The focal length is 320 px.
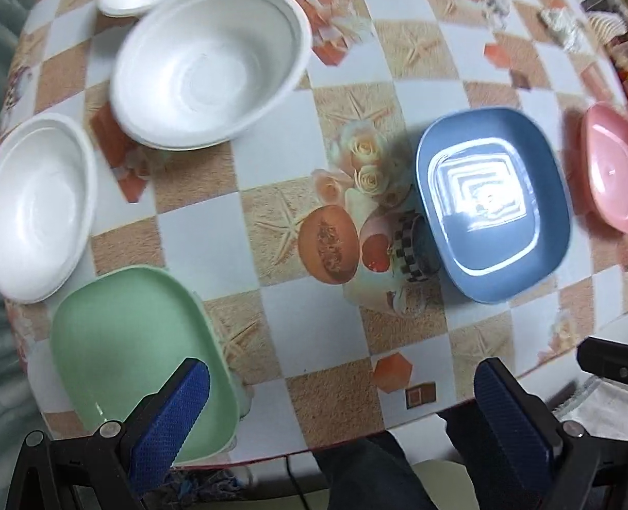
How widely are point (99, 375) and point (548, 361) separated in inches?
16.17

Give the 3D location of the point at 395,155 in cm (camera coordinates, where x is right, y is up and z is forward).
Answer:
(5.9, 7.4, 22.0)

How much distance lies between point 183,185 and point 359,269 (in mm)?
140

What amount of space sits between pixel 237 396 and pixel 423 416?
153mm

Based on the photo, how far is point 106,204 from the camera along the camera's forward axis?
20.5 centimetres

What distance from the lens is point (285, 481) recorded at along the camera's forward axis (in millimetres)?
771

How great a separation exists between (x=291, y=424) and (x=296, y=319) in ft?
0.28

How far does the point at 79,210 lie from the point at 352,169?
21.8 cm

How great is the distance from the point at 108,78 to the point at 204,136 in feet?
0.48

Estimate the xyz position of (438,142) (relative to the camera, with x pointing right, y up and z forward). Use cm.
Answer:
(9.0, 8.5, 21.2)

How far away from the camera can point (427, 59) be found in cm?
21.9

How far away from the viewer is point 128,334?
0.672 ft

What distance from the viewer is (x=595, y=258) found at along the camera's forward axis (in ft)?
0.78

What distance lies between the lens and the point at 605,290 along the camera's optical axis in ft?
0.79

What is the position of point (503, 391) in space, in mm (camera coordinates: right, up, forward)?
(56, -40, 75)

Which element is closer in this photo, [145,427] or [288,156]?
[145,427]

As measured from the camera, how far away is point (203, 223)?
21.2cm

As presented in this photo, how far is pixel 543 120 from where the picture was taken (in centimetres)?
22.9

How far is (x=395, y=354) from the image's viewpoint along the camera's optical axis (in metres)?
0.23

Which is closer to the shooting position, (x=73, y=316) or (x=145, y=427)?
(x=145, y=427)
